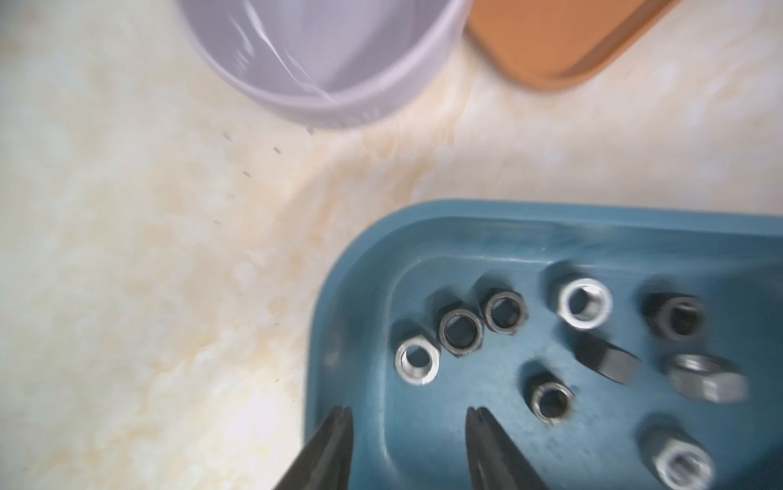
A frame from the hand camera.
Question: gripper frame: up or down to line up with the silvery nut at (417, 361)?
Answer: Down.

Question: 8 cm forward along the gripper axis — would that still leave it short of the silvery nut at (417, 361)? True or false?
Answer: False.

